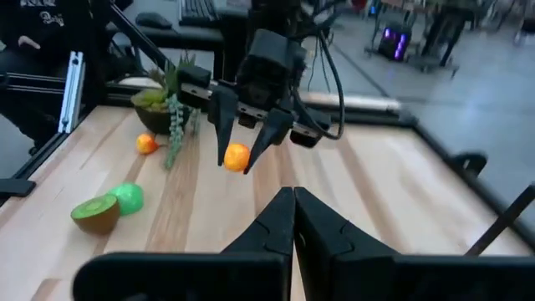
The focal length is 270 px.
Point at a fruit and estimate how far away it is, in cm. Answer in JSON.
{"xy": [95, 214], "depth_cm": 30.4}
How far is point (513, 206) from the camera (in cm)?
22.8
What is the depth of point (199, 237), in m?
0.341
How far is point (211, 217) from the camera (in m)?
0.370
